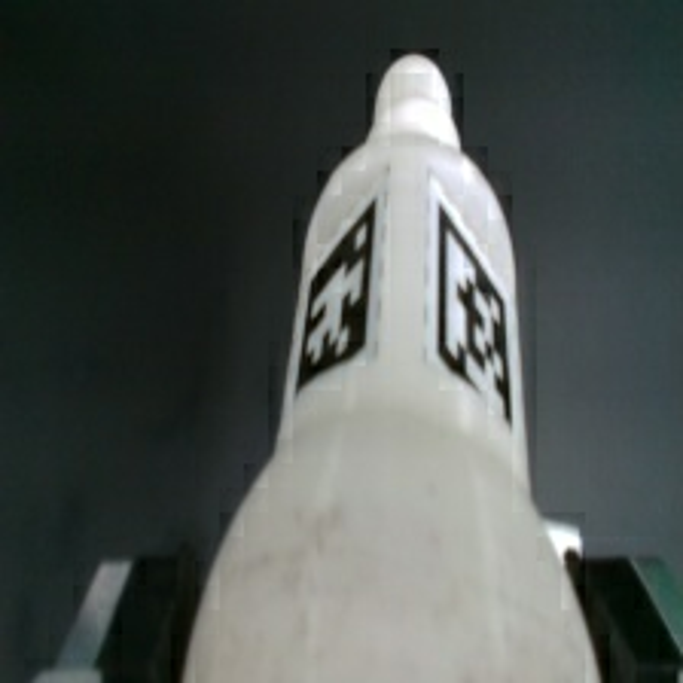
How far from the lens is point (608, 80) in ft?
0.824

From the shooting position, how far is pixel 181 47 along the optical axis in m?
0.213

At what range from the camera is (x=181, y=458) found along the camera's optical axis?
7.43 inches

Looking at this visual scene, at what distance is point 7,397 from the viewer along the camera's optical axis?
0.595 ft

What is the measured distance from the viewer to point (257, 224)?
20.7 centimetres

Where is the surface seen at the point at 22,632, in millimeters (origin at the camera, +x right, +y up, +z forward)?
(-116, -60, 172)

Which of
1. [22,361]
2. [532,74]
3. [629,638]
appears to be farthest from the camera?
[532,74]

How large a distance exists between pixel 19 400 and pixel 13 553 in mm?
32

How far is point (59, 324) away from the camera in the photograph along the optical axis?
0.617ft

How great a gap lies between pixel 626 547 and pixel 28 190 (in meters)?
0.268

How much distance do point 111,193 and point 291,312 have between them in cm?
7.8

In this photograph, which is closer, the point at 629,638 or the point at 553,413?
the point at 629,638

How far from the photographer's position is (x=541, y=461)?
21.5cm

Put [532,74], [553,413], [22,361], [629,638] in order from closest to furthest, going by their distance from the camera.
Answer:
1. [629,638]
2. [22,361]
3. [553,413]
4. [532,74]

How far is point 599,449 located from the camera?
0.725 ft

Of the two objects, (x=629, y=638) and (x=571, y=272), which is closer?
(x=629, y=638)

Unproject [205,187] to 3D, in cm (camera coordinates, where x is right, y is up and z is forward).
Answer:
(-6.0, 3.6, 20.6)

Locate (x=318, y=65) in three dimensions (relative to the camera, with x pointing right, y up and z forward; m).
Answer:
(-0.013, 0.071, 0.223)

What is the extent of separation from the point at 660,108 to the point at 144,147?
0.258 meters

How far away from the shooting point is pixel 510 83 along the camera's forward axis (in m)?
0.240

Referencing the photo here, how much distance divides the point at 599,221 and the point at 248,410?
6.95 inches

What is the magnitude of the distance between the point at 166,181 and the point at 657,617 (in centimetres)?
18.9

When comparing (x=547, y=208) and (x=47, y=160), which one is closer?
(x=47, y=160)
